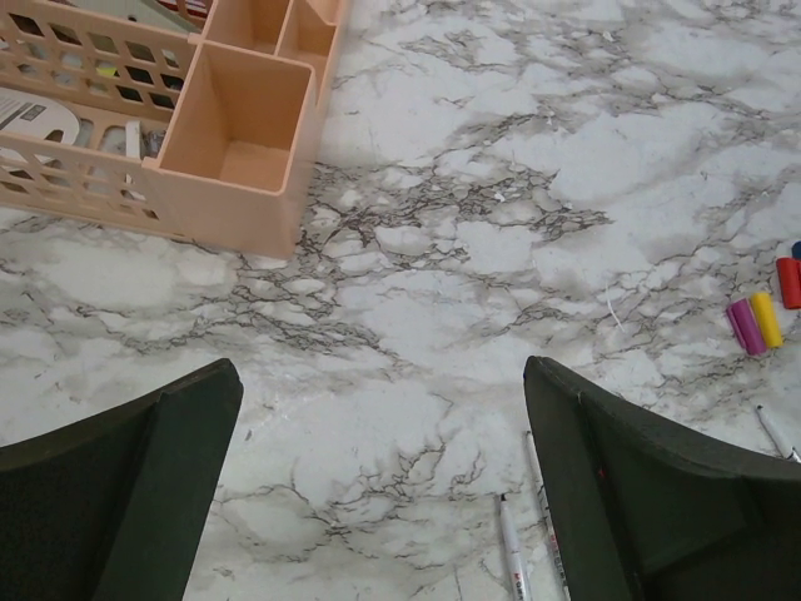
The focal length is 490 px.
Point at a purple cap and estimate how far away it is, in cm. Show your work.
Position in the image: (741, 316)
Endpoints: (735, 303), (758, 355)
Apparent size = √((758 − 735)² + (355 − 303)²) = 57 px
Real size ≈ 4.1 cm
Distance from the camera = focal length × real size / apparent size = 490 × 4.1 / 57 = 35.2 cm
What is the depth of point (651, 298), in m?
0.364
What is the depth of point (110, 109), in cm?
32.9
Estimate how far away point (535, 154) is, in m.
0.385
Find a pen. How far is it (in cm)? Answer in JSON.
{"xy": [516, 564], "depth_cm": 29.0}
